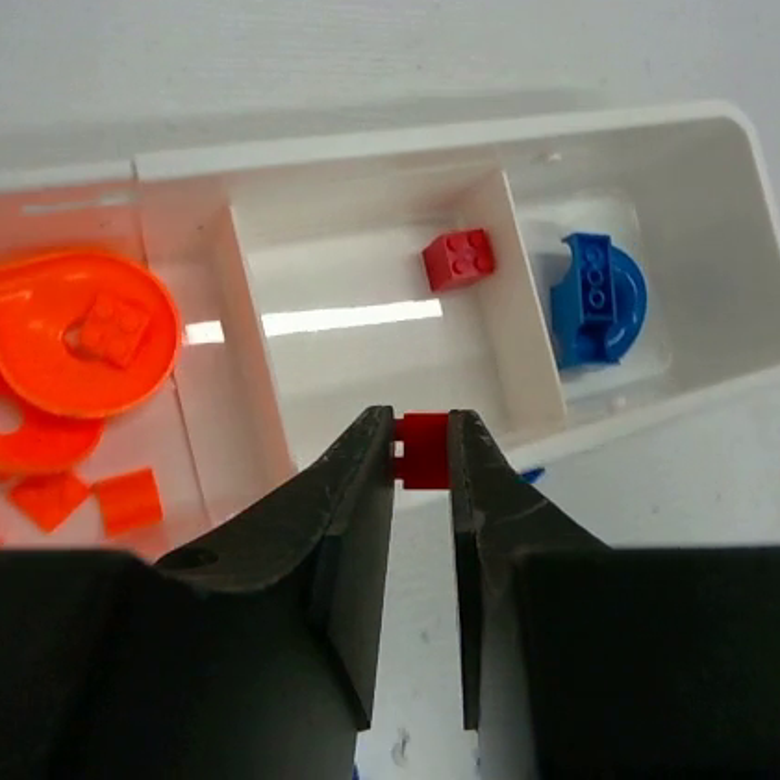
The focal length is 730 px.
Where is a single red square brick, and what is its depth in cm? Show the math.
Location: (458, 258)
Opposite edges: (424, 268), (494, 250)
Size in pixels = √((494 - 424)² + (268 - 250)²) = 72 px
True size ≈ 2.6 cm
Distance from the camera = focal length · true size / size in pixels = 730 · 2.6 / 72 = 26.4 cm
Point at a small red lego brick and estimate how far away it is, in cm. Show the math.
Location: (419, 443)
Opposite edges: (421, 414), (421, 490)
Size in pixels = 490 - 414 = 76 px
True size ≈ 1.6 cm
Distance from the camera = focal length · true size / size in pixels = 730 · 1.6 / 76 = 15.4 cm
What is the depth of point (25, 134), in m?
0.219
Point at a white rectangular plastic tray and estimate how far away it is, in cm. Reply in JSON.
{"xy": [760, 254], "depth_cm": 25.4}
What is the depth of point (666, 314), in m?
0.295
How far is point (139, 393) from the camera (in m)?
0.203
